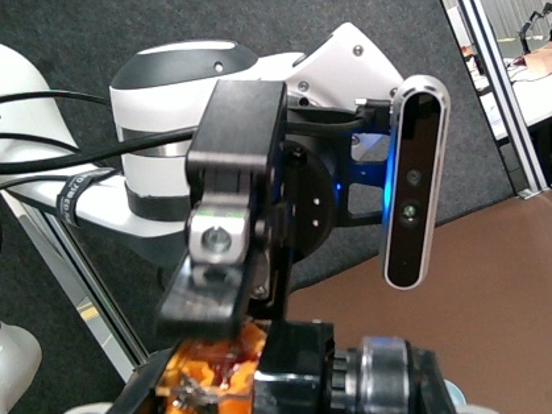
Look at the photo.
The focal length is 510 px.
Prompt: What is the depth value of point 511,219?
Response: It's roughly 117.7cm from the lens.

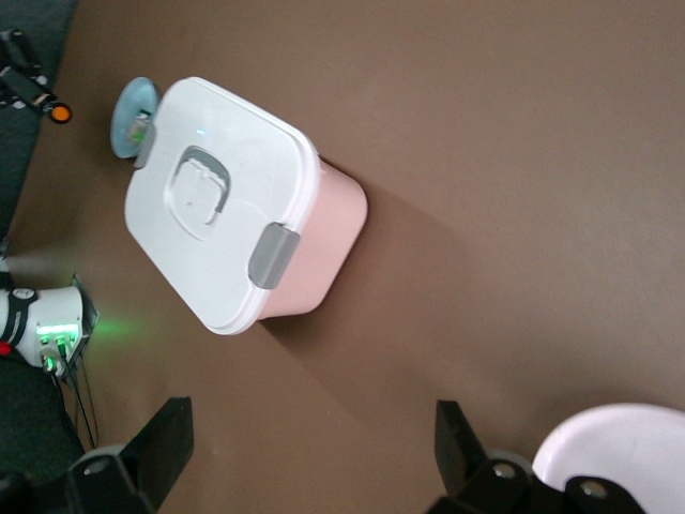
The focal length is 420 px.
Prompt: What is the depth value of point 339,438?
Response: It's roughly 51.7cm from the lens.

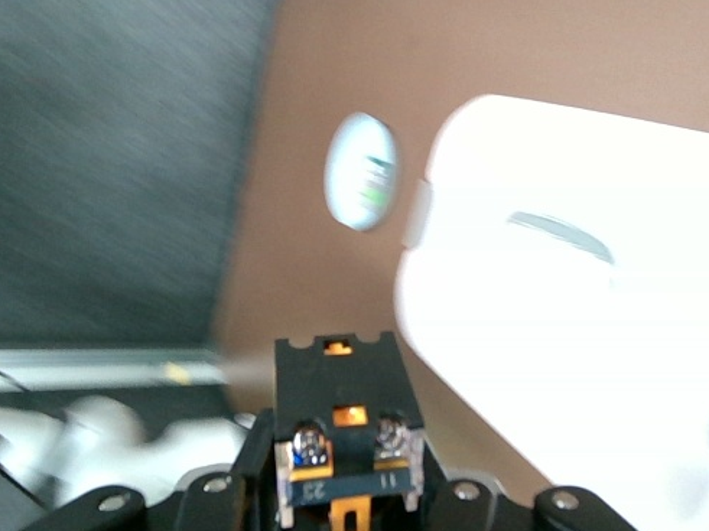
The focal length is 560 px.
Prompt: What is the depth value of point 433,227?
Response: It's roughly 50.0cm from the lens.

